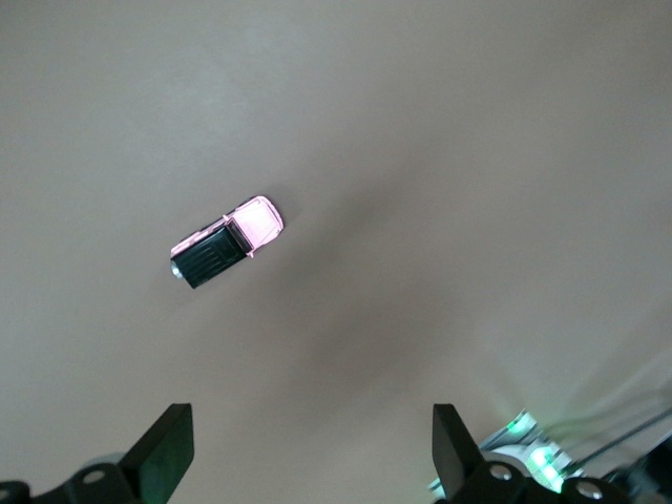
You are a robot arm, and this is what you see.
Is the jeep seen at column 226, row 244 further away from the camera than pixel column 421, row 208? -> No
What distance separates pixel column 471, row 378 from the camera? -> 23.7 in
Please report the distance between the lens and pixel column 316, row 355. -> 21.5 in
